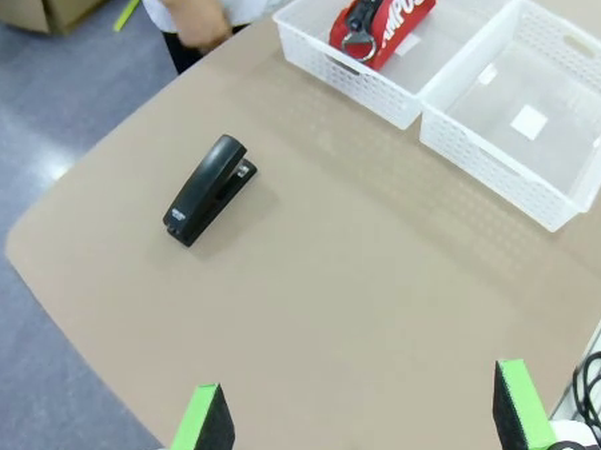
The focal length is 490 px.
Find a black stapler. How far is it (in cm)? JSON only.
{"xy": [225, 170], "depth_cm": 48.8}
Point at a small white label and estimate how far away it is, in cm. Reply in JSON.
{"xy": [530, 122], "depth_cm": 57.5}
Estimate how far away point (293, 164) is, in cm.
54.9
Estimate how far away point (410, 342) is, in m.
0.47
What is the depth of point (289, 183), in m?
0.54
